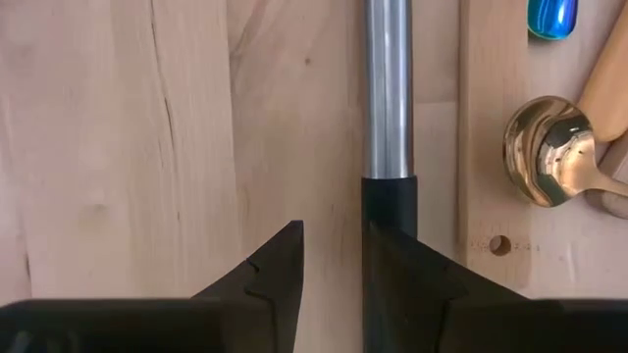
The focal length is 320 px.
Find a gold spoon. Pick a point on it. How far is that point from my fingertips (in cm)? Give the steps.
Where the fingertips would meet: pixel (342, 232), depth ≈ 10.9 cm
Gold spoon: pixel (552, 171), depth ≈ 9.8 cm
Forward = object depth - fingertip depth = 9.8 - 10.9 = -1.1 cm
Right of the fingertips ≈ 6.5 cm
Down from the fingertips ≈ -2.1 cm
Straight-line distance = sqrt(forward^2 + right^2 + down^2) = sqrt((-1.1)^2 + 6.5^2 + (-2.1)^2) = 6.9 cm
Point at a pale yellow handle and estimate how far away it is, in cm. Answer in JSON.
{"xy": [602, 104], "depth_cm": 11.1}
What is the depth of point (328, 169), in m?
0.124
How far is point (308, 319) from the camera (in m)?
0.130
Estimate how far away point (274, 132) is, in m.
0.124
